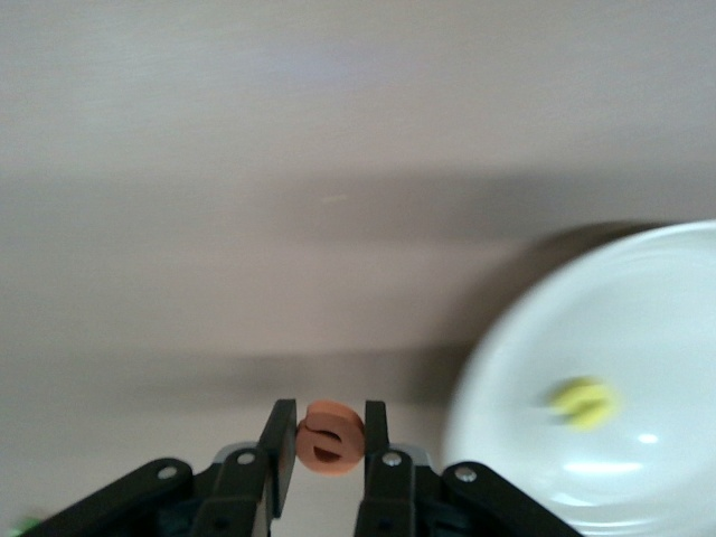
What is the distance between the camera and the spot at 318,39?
I'd estimate 16.8 centimetres.
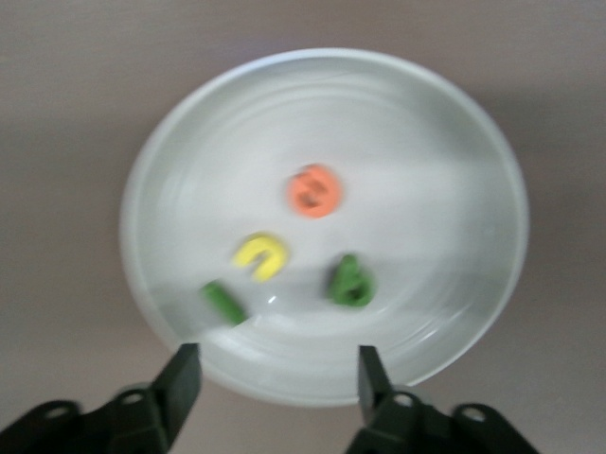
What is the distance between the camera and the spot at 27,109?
I'd estimate 18.3 centimetres.
